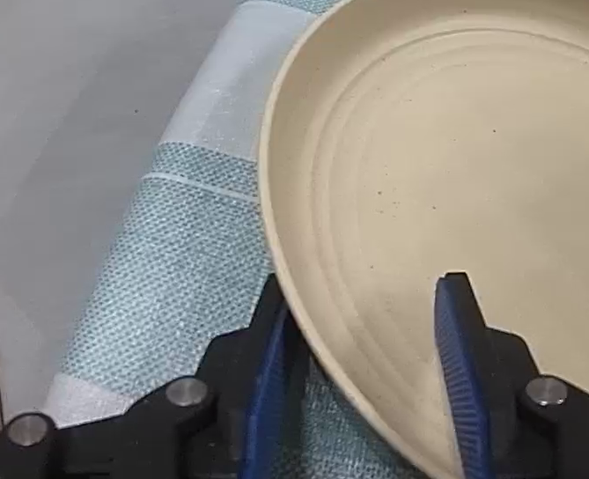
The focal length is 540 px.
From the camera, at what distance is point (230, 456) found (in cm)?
7.4

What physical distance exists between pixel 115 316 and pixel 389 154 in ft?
0.288

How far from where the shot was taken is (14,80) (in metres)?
0.751

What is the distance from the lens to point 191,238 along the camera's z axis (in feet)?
0.460

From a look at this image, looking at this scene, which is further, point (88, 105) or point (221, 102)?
point (88, 105)

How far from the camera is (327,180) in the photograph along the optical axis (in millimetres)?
144

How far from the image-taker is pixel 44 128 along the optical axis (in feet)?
2.338

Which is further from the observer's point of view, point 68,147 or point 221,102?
point 68,147

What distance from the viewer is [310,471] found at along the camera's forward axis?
11.4cm

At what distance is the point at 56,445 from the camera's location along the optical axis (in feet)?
0.242

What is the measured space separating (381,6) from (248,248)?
9.0cm

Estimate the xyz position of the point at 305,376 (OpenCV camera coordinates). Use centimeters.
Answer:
(0.2, 3.2, 12.4)

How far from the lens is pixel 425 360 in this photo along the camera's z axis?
0.401 feet

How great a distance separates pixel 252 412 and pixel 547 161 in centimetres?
12.6

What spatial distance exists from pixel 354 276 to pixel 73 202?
61.0cm

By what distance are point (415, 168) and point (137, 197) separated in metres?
0.080

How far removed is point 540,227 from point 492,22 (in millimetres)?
85

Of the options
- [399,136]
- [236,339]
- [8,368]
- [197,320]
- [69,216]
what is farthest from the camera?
[69,216]

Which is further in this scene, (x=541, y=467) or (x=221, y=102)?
(x=221, y=102)

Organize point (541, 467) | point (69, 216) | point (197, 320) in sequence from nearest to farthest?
point (541, 467) → point (197, 320) → point (69, 216)

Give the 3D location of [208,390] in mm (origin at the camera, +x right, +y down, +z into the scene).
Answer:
(-14, 24, 83)

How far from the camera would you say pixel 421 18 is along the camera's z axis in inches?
6.80

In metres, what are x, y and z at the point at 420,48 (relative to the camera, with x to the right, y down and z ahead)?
(0.042, -0.064, 0.172)
